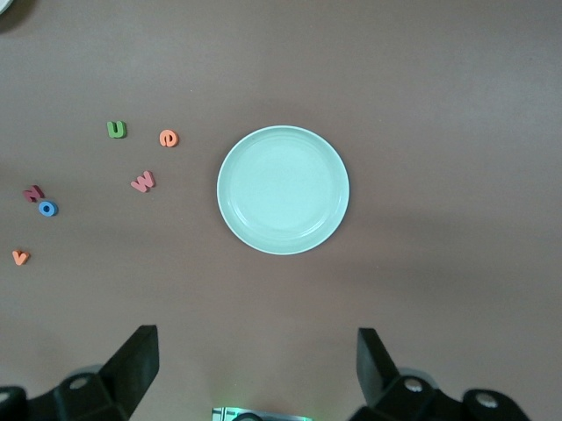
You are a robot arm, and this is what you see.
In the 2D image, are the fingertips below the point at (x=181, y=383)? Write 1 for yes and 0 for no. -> 0.
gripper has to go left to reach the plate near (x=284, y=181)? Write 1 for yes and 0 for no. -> 0
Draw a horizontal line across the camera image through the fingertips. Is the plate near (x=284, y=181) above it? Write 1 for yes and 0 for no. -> 1.
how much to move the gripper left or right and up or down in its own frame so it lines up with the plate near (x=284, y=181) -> Shift 0.6 inches to the right and 2.5 inches up.
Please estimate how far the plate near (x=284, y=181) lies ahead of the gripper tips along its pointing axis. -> 14.7 inches more.
